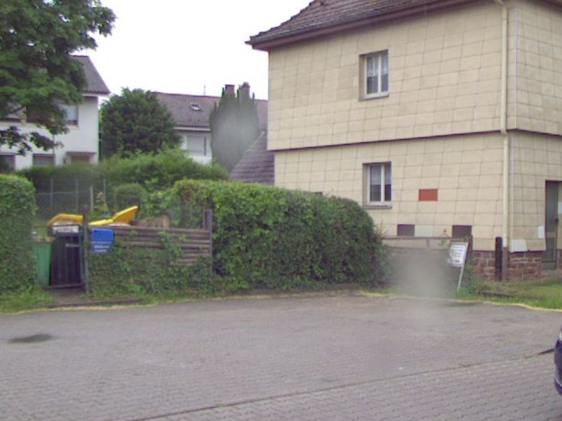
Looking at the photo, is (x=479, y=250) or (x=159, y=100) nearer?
(x=479, y=250)

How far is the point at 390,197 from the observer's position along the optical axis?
21444 millimetres

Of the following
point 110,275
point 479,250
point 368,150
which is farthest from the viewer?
point 368,150

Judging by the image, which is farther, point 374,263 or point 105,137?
point 105,137

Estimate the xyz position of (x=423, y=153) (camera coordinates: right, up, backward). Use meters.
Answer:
(3.38, 1.29, -19.22)

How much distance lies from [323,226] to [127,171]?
12.8 m

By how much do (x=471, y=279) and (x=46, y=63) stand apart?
779 inches

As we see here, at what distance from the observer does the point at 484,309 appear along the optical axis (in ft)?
44.6

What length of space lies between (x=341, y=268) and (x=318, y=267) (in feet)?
2.31

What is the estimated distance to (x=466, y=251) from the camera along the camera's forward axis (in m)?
16.6

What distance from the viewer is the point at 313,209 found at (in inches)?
680

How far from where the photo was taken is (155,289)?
571 inches

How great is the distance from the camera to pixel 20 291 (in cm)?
1288

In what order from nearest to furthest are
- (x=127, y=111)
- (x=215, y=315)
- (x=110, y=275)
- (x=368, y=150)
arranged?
(x=215, y=315) → (x=110, y=275) → (x=368, y=150) → (x=127, y=111)

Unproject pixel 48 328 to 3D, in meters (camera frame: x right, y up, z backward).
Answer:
(-2.85, -1.40, -10.09)

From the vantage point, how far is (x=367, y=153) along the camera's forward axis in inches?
811

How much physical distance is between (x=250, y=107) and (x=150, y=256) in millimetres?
23904

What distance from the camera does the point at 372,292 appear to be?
16685 millimetres

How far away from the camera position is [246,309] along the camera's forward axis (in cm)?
1292

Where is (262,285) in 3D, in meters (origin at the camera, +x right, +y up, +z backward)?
(-0.36, -1.44, -16.09)

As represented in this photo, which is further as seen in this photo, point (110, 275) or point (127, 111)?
point (127, 111)

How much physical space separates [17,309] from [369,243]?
8528 millimetres

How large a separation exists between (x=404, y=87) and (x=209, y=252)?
6932 millimetres
